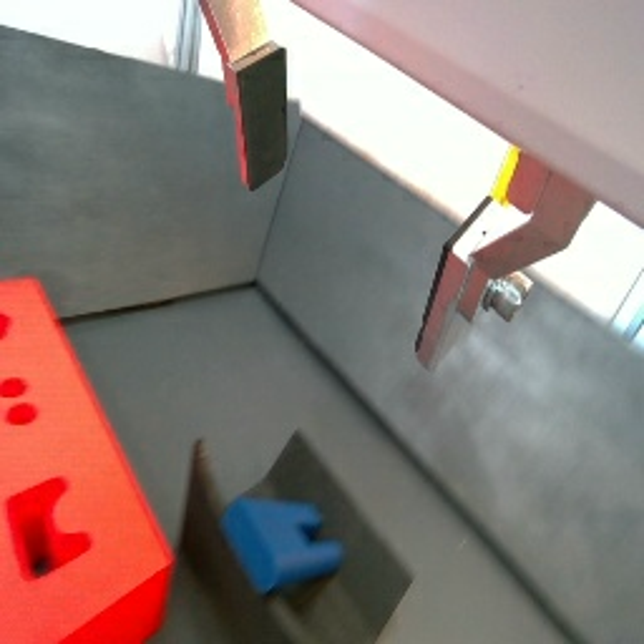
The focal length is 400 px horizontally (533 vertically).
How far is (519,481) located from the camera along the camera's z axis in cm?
36.1

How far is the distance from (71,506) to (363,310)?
1.078 feet

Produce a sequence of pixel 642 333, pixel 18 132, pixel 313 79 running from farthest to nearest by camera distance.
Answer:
1. pixel 313 79
2. pixel 642 333
3. pixel 18 132

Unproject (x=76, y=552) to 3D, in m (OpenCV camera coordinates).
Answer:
(-0.126, 0.090, 0.206)

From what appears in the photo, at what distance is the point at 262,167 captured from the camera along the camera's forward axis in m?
0.14

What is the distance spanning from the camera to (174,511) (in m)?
0.28

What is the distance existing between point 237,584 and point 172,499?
0.09 metres

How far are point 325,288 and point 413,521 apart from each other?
23.0 centimetres

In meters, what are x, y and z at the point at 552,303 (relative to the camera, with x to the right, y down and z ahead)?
(0.250, -0.017, 0.410)

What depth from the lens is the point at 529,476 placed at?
0.36m

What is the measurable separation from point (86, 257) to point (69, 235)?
0.02 meters

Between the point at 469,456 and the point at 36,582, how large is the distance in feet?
1.12

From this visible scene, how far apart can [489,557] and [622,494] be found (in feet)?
0.39

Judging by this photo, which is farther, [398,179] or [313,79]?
[313,79]

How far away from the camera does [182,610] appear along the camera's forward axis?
24.2 cm

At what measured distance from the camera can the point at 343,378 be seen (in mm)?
445

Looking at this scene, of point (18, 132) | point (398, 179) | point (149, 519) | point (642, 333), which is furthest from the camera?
point (398, 179)

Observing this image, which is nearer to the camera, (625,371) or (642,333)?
(625,371)

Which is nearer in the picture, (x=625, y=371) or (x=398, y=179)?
(x=625, y=371)

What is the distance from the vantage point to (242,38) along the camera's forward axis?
4.57 inches

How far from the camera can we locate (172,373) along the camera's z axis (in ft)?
1.23

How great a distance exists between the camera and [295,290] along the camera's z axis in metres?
0.50

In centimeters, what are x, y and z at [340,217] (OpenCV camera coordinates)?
(3.5, -10.6, 52.2)
